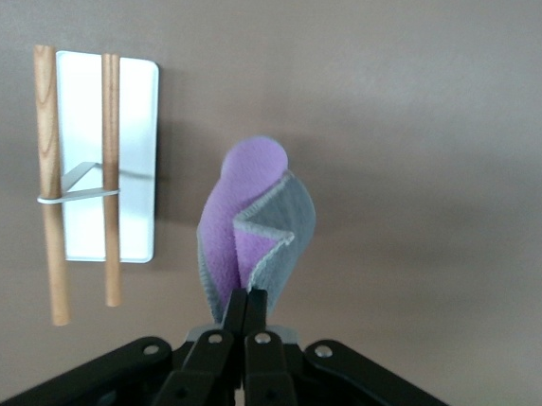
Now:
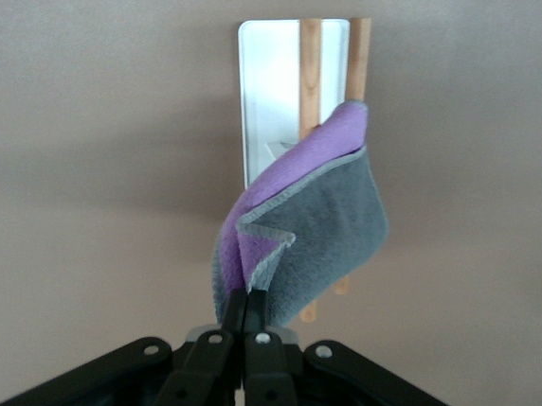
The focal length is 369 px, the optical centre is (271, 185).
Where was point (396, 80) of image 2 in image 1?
[208, 121]
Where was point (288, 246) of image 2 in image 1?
moved
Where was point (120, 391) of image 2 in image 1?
on the gripper
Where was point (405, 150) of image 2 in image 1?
hidden
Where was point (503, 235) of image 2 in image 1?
[326, 280]
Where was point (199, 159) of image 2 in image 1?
[16, 167]
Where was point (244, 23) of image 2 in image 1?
[61, 52]
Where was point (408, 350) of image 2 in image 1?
hidden
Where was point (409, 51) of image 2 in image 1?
[220, 97]
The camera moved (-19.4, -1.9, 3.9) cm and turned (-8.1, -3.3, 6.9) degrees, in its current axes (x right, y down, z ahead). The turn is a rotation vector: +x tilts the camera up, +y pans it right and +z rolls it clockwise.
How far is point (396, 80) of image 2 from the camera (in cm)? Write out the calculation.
Same point in image 1: (208, 121)
Lens distortion: small
Corrected for the turn = (208, 121) rotated by (8.1, 3.3, -6.9) degrees = (217, 74)
Disparity in x = 217 - 396 = -179 px
Pixels from centre = 217 - 271 = -54 px
Depth = (focal length * move right - pixels from centre * move ahead) / disparity = (369 * (-19.4) - (-54) * 3.9) / (-179) = (-7158.6 - (-210.6)) / (-179) = -6948 / (-179) = 38.8 cm
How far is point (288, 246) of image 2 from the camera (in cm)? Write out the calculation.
Same point in image 1: it moved, so can't triangulate
Depth ~ 18.5 cm
